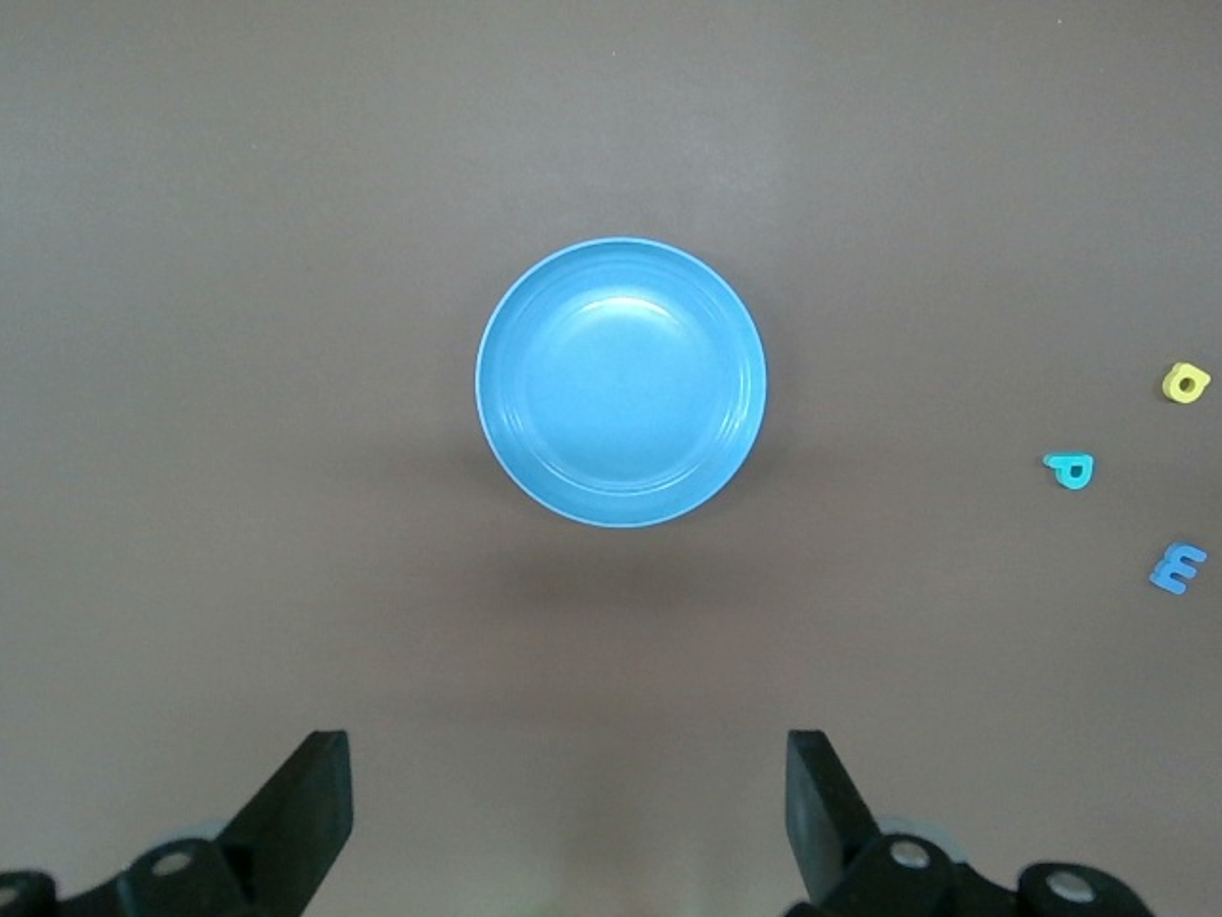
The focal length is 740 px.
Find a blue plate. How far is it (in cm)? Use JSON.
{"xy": [621, 373], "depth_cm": 52.1}
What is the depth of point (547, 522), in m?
0.55
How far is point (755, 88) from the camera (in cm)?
48.3
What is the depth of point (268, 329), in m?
0.52
